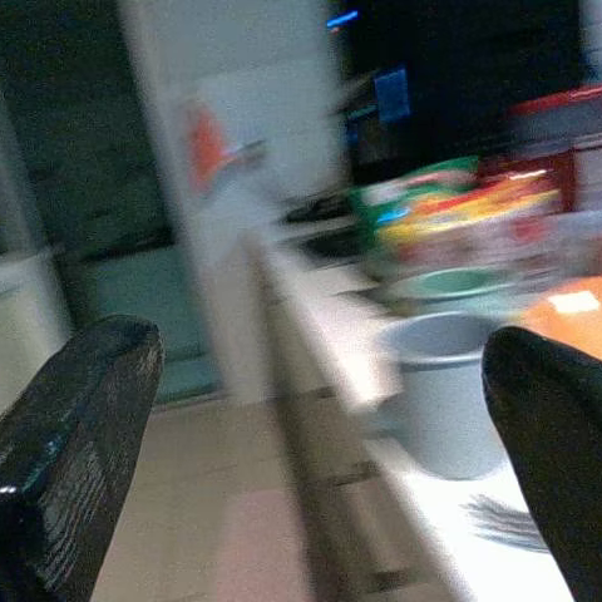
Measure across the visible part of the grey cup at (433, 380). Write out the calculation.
True span ≈ 10.8 cm
Edge pixels: (430, 315), (439, 477)
Span in the image = sqrt((439 - 430)^2 + (477 - 315)^2) = 162 px
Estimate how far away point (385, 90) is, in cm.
64.9
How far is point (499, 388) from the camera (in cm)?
9.6
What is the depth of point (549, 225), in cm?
51.3
